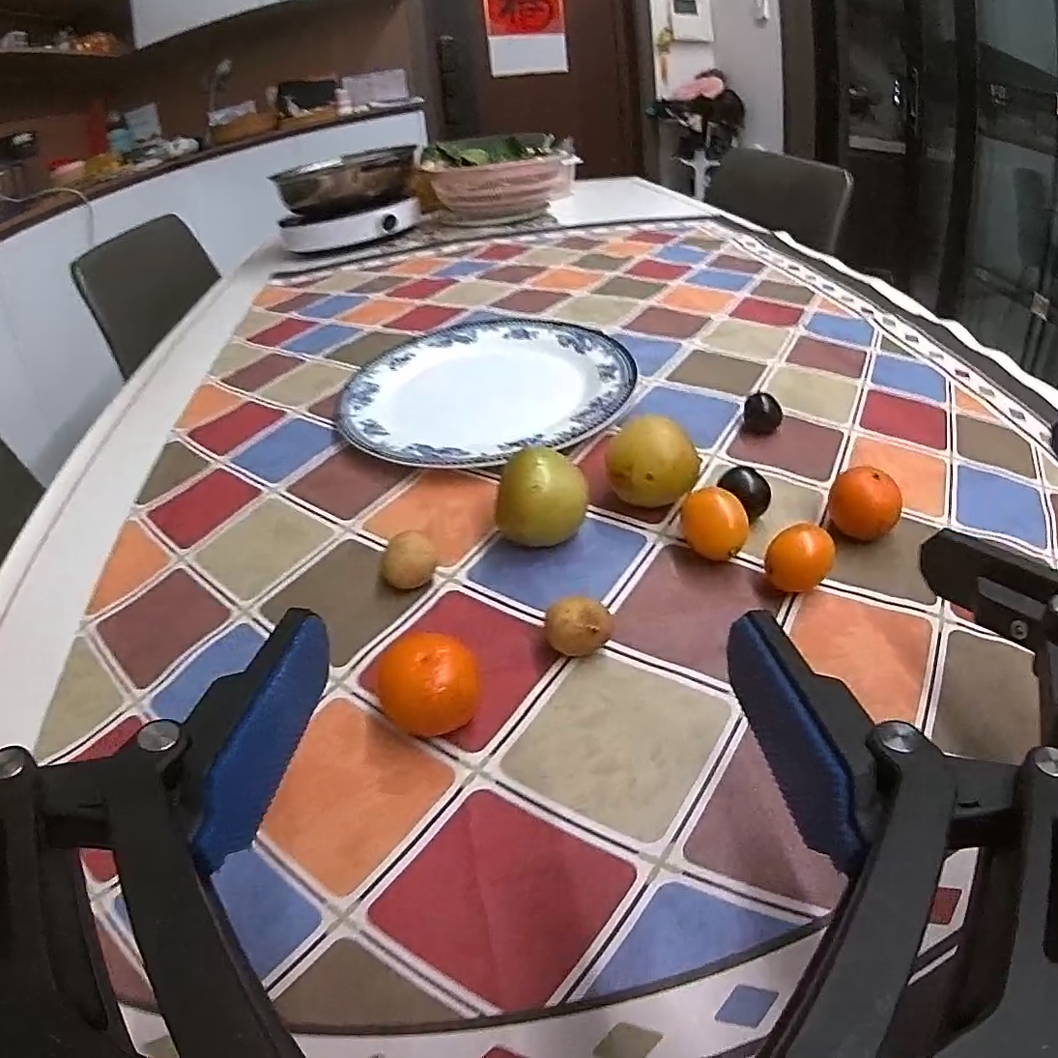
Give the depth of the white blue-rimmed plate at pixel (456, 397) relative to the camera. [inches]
Roughly 16.9 inches.
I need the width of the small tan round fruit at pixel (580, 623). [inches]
Close to 1.1 inches.
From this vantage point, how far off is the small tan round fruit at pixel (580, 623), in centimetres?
22.8 centimetres, roughly.
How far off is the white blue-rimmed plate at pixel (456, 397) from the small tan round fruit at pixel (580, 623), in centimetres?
Somewhere around 24.1 centimetres.
